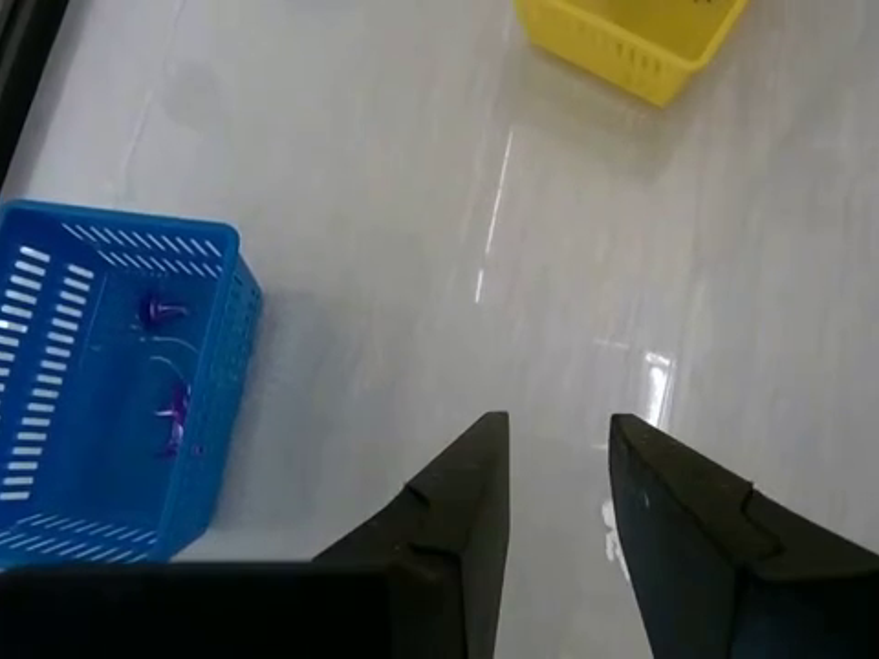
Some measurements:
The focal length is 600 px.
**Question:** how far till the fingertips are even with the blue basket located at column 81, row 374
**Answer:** About 178 mm.

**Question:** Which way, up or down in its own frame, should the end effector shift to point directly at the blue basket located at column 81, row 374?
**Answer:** It's down in the gripper's frame.

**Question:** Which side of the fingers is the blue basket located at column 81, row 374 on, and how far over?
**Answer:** About 228 mm left.

